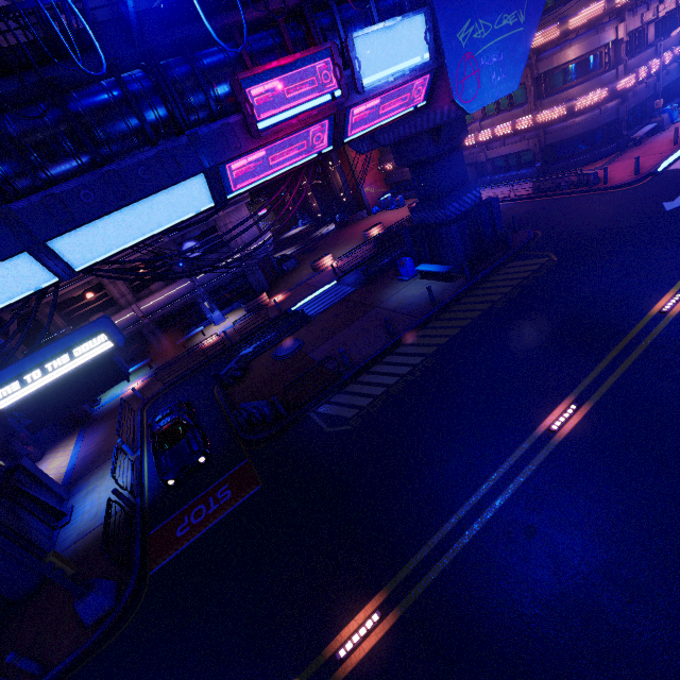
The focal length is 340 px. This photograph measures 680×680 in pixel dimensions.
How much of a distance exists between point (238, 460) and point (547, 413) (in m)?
11.2

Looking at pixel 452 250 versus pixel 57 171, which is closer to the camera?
pixel 57 171

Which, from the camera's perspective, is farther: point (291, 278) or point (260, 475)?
point (291, 278)

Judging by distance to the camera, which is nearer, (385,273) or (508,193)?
(385,273)

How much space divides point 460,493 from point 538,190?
81.5 ft

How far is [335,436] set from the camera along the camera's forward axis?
12648 millimetres

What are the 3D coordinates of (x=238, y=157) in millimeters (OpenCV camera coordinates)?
(-3159, -5673, 10586)

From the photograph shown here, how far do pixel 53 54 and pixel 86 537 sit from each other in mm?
15587

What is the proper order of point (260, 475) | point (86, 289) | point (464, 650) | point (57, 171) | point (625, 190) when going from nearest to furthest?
point (464, 650) → point (57, 171) → point (260, 475) → point (625, 190) → point (86, 289)

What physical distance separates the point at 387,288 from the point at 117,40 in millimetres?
16267

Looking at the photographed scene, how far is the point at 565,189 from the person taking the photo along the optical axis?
23.2 metres

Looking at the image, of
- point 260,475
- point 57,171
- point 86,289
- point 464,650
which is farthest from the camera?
point 86,289

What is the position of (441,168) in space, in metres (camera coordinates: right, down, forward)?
(5.33, -9.01, 17.86)

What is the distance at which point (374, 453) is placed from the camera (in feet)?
36.8

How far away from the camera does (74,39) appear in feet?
24.7

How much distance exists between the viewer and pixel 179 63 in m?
9.46

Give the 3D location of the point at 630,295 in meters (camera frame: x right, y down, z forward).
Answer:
(10.69, -1.62, 12.51)

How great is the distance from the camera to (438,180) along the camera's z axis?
18.0 meters

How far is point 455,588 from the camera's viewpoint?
7.29 m

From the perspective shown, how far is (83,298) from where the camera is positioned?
2630 cm

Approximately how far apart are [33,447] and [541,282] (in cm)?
3047

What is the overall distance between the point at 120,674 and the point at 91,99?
14.6 m

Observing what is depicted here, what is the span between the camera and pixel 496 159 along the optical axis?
30844 mm
